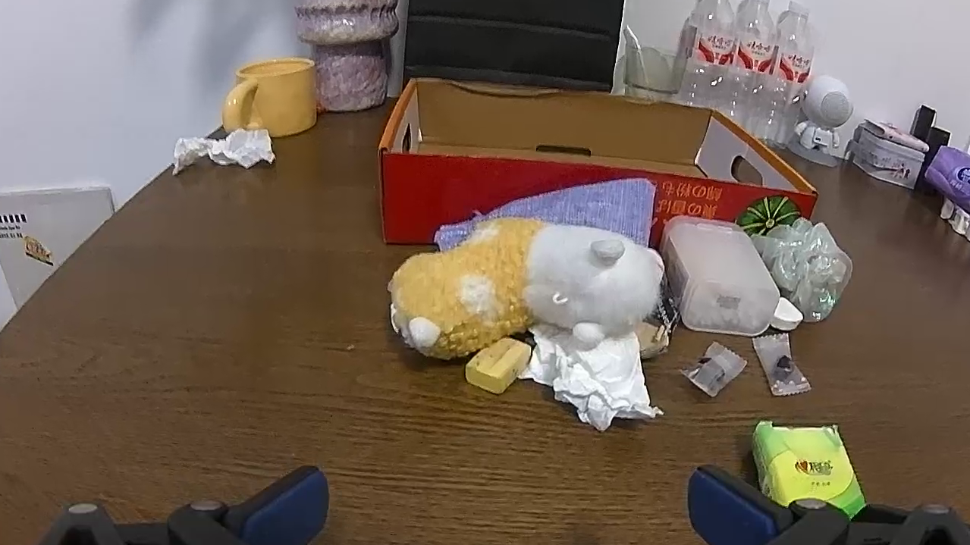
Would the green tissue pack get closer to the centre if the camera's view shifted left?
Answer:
no
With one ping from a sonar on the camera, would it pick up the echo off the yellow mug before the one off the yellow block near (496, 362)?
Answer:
no
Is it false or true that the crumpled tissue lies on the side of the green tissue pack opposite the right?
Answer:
true
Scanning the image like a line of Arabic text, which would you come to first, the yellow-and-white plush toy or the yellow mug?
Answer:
the yellow-and-white plush toy
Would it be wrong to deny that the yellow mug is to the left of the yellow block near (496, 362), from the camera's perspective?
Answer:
yes
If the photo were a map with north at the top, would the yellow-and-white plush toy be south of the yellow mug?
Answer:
yes
